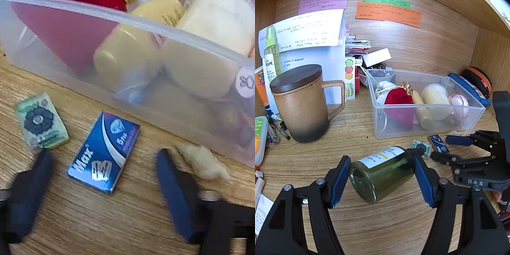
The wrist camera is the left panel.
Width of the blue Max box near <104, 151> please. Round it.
Approx. 3 centimetres.

